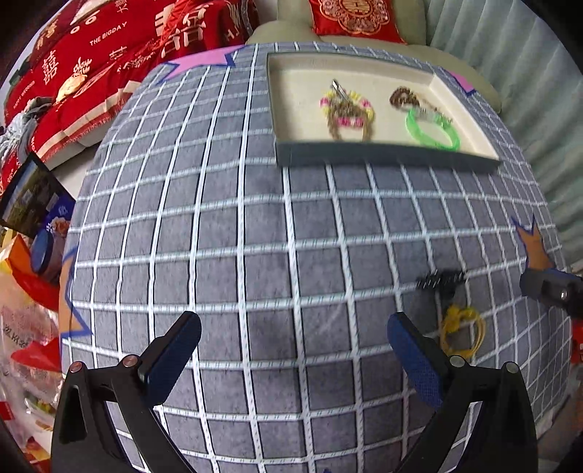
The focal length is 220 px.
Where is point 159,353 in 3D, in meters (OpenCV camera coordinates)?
(-0.051, 0.040, 0.068)

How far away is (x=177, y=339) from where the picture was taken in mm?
80

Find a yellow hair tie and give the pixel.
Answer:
(462,333)

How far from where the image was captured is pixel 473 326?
14.8cm

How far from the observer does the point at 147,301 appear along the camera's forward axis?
0.15 meters

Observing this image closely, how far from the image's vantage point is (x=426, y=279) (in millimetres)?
155

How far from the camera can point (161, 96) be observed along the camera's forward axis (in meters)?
0.24

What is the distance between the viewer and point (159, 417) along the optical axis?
0.12 metres

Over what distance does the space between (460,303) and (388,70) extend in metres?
0.35

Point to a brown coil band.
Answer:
(402, 96)

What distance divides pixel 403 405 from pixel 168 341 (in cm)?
17.0

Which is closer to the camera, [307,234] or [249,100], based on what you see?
[307,234]

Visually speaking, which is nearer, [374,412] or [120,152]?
[374,412]

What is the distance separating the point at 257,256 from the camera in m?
0.17

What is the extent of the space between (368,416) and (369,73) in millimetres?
432

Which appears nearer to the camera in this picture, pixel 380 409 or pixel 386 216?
pixel 380 409

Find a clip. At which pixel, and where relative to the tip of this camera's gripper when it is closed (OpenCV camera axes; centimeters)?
[346,106], offset (5.7, -19.0, 7.3)

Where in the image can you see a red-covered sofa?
[90, 55]

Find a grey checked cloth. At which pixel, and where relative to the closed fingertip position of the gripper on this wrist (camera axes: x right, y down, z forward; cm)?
(254, 236), offset (-3.0, -4.4, 4.1)

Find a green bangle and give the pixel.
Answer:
(432, 129)

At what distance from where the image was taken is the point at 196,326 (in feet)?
0.33

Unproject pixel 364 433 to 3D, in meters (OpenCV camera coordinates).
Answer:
(0.054, 0.141, 0.122)

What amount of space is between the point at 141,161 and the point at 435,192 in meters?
0.32
